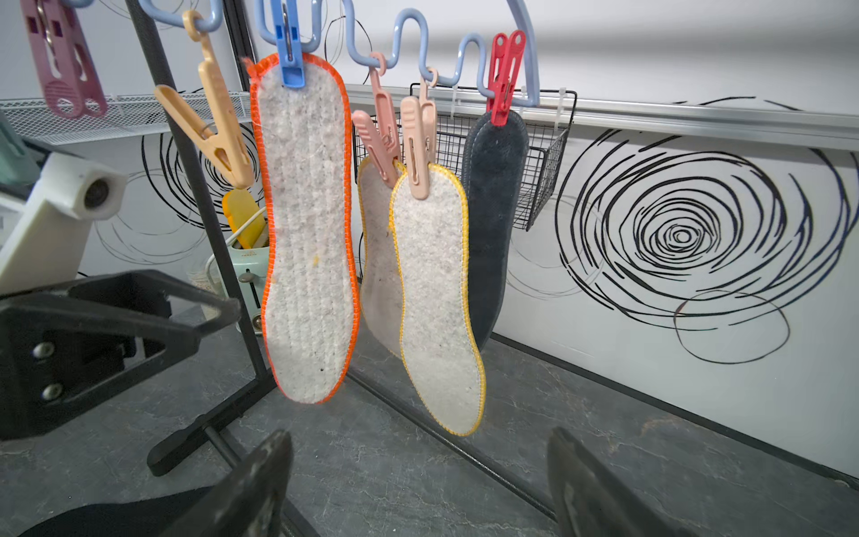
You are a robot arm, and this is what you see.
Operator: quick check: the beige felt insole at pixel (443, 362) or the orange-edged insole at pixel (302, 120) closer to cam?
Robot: The orange-edged insole
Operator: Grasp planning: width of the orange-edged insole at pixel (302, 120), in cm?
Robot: 5 cm
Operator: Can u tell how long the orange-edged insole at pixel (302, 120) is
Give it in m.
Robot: 0.22 m
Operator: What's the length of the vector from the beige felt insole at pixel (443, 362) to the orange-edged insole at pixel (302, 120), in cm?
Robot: 19 cm
